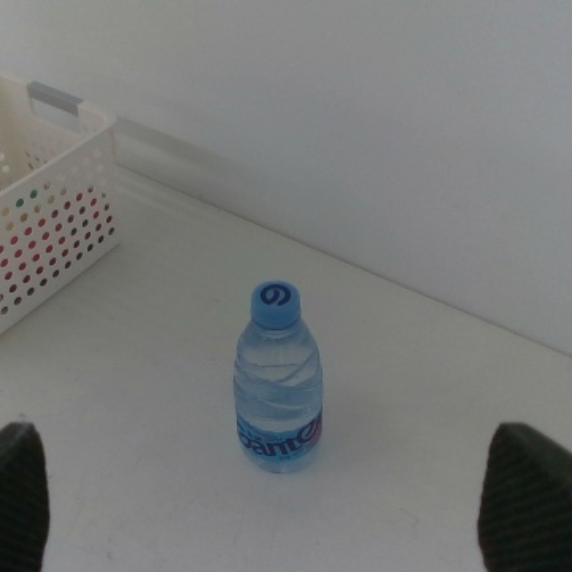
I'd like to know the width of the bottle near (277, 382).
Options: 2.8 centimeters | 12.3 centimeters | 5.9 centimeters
5.9 centimeters
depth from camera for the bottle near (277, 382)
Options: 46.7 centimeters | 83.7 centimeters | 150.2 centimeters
46.7 centimeters
